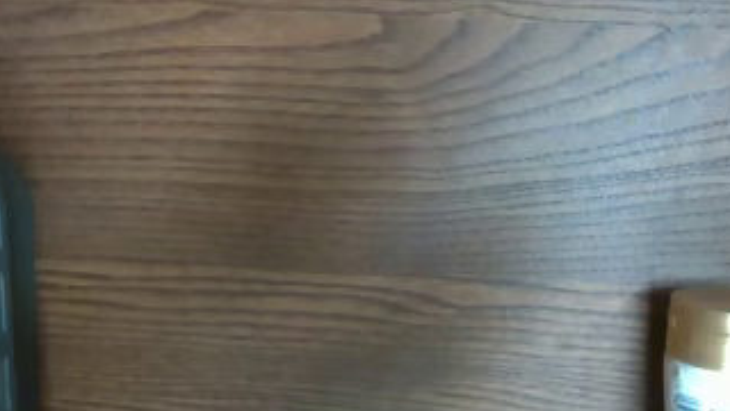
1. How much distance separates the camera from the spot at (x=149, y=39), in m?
approximately 0.377 metres
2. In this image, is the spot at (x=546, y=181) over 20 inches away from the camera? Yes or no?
no
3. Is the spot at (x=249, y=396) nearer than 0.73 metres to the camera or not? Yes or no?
yes
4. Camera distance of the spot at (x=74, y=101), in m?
approximately 0.383 metres
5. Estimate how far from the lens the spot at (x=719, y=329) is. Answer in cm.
approximately 28.8 centimetres
